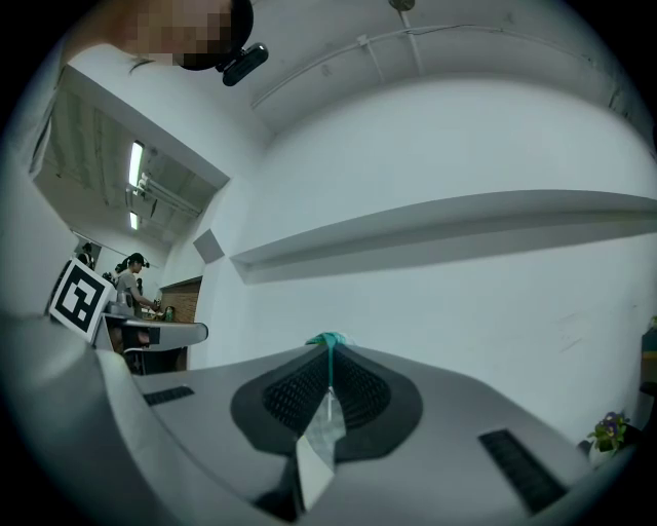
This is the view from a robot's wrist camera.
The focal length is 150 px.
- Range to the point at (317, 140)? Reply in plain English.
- Relative to the camera, the point at (317, 140) sits at a depth of 93.6 cm.
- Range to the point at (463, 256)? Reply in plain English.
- Relative to the camera, the point at (463, 256) sits at a depth of 45.4 cm.
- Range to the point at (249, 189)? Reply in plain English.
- Relative to the camera, the point at (249, 189) sits at a depth of 114.1 cm.
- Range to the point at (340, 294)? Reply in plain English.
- Relative to the camera, the point at (340, 294) sits at a depth of 64.0 cm.
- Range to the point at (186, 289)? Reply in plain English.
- Relative to the camera, the point at (186, 289) sits at a depth of 187.1 cm.
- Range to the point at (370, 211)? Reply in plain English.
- Relative to the camera, the point at (370, 211) sits at a depth of 51.6 cm.
